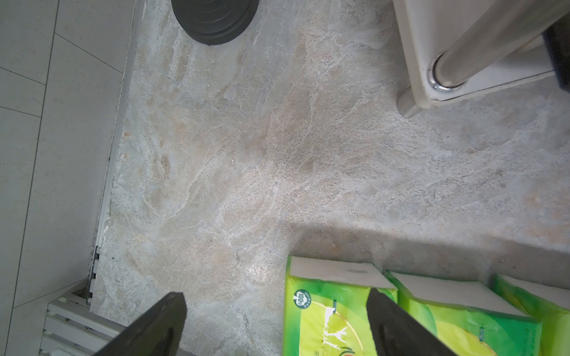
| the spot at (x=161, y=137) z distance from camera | 0.265 m |
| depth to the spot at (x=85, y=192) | 0.301 m |
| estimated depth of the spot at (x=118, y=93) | 0.309 m |
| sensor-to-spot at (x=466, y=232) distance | 0.213 m |
